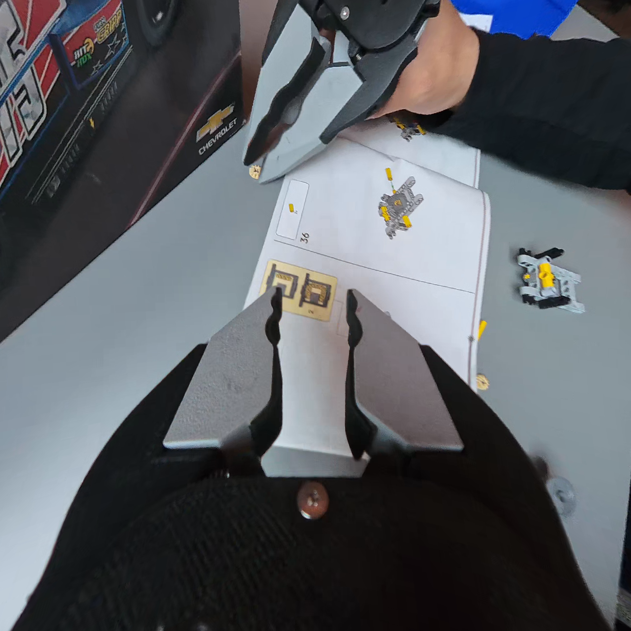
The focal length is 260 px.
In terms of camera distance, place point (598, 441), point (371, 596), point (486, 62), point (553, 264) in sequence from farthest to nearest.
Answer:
point (553, 264), point (598, 441), point (486, 62), point (371, 596)

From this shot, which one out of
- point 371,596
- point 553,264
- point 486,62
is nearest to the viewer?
point 371,596

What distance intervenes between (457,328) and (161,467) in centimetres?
24.1

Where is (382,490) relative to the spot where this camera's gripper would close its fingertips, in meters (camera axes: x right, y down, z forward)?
(0.013, 0.049, -0.101)

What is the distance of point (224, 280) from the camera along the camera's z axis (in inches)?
7.90

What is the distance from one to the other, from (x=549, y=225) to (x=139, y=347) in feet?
1.36

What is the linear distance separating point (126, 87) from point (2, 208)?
0.08 m

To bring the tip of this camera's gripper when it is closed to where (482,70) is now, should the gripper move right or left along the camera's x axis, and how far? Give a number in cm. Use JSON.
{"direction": "right", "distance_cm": 13.8}

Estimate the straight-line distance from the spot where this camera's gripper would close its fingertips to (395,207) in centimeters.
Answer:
14.3

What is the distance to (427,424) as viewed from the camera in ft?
0.22

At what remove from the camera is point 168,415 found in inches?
2.73

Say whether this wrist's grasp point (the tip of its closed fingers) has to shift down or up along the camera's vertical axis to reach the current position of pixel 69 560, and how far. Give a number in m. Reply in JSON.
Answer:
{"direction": "down", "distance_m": 0.057}

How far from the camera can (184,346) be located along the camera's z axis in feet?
0.61

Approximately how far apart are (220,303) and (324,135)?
14.0cm

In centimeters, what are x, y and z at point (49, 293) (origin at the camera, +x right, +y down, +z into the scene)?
(-17.2, -1.4, 17.1)

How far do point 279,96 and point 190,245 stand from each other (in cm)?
12.5

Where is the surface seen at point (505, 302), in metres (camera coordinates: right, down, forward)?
(0.185, -0.012, 0.259)

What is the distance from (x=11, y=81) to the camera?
0.334ft

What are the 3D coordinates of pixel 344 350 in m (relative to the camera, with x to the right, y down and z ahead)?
(0.023, 0.028, 0.209)

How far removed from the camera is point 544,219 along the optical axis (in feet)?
0.97

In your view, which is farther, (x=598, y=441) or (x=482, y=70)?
(x=598, y=441)

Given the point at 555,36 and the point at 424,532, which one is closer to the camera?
the point at 424,532

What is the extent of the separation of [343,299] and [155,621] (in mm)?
195

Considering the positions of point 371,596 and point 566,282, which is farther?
point 566,282

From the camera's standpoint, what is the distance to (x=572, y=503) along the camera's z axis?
20.3cm

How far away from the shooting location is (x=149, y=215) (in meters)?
0.20

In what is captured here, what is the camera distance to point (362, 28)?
15.6 centimetres
